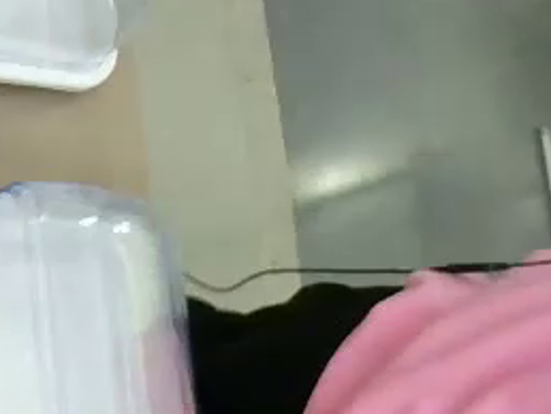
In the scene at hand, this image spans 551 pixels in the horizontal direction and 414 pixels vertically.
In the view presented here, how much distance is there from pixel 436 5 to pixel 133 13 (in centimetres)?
257.5

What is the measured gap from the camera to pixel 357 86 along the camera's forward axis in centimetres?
241.4

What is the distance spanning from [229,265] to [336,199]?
0.470m

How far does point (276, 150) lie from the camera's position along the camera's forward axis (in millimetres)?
2079

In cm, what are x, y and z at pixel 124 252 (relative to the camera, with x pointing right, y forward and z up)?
(-7.9, 40.4, -2.4)

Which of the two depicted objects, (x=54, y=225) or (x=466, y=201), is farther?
(x=466, y=201)

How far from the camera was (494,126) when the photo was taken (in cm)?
297.6

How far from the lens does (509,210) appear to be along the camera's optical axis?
9.553 feet

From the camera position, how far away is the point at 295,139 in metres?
2.147

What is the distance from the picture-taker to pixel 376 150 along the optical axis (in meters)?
2.395

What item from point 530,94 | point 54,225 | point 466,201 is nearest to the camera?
point 54,225

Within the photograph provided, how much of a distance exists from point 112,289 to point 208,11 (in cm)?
173.1

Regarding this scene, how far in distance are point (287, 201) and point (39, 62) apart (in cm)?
150.9

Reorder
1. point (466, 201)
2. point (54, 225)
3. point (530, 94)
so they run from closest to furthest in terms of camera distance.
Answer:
point (54, 225), point (466, 201), point (530, 94)

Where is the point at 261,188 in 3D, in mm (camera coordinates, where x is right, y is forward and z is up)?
(-34, 2005, 47)

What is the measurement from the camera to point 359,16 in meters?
2.520

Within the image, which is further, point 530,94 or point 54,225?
point 530,94

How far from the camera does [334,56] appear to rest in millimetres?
2365

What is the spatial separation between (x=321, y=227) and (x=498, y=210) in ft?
3.310

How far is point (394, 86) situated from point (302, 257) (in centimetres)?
79.6

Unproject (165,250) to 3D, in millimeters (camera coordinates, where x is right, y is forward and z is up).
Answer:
(-64, 446, -25)

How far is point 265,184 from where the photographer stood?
6.615 feet
